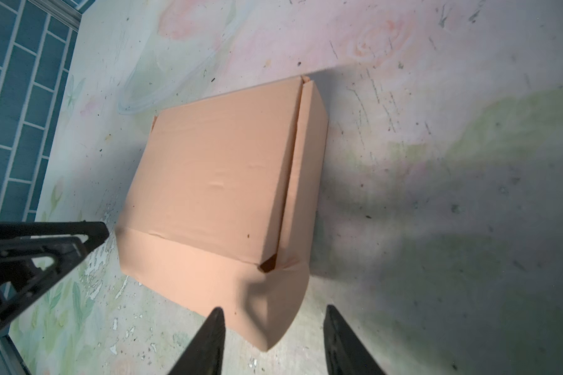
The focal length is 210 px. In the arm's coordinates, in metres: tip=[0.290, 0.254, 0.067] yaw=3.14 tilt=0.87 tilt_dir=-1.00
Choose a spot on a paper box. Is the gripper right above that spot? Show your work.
Paper box: pixel (214, 228)
Spot straight below the gripper: (278, 312)
Gap right in the image ≈ -0.034 m
Gap up in the image ≈ 0.038 m
Image right, in the arm's axes = (cos(yaw), sin(yaw)) = (cos(3.14), sin(3.14)) = (-1.000, 0.002)
Image up, in the arm's axes = (-sin(yaw), cos(yaw)) = (-0.002, -1.000)
Move = gap right × image right + gap up × image up = -0.034 × (-1.000, 0.002) + 0.038 × (-0.002, -1.000) = (0.034, -0.038) m
New position = tip + move = (0.290, 0.254) + (0.034, -0.038) = (0.324, 0.216) m
Length of the move = √(0.034² + (-0.038)²) = 0.051 m
Lined up (within 0.02 m)? 0.051 ≥ 0.02, so no
